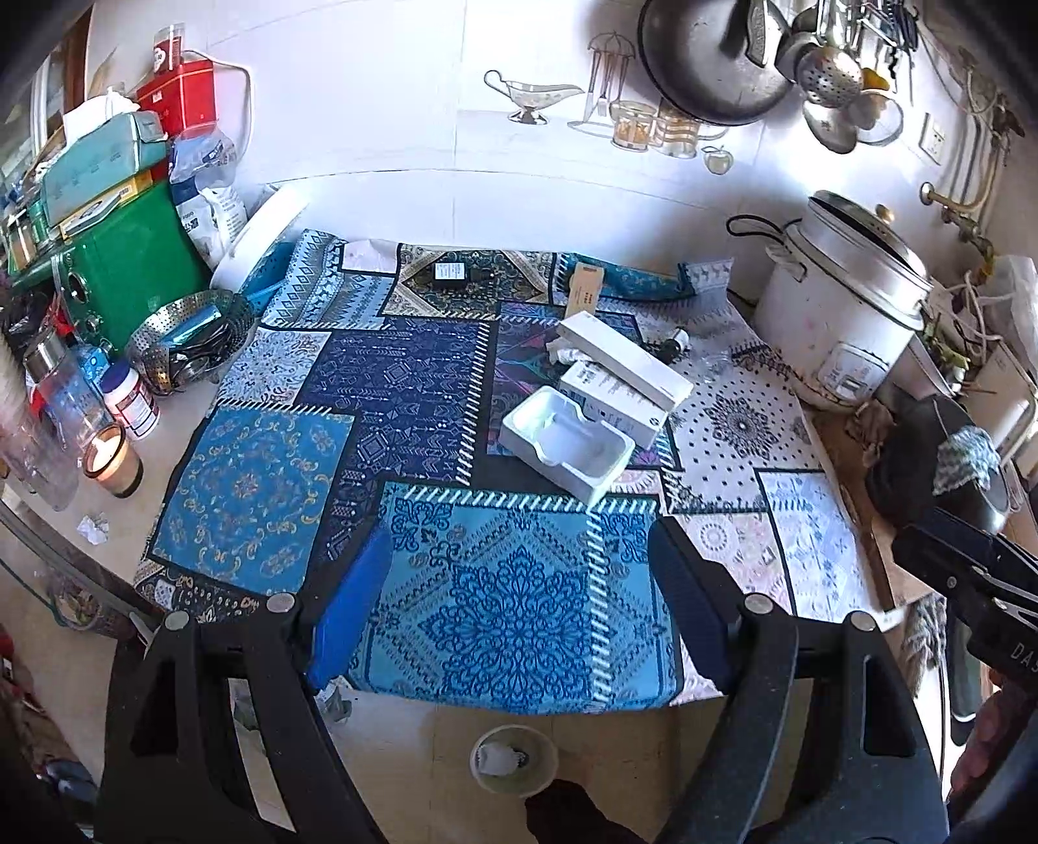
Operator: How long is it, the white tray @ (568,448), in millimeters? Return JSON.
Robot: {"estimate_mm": 111}
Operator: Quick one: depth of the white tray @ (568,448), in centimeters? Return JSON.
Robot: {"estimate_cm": 37.4}
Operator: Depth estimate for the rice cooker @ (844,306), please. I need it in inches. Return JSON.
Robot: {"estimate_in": 13.8}
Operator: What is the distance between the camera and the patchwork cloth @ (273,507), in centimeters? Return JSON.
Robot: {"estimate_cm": 30.1}
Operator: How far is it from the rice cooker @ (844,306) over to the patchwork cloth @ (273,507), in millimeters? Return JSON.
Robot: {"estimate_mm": 651}
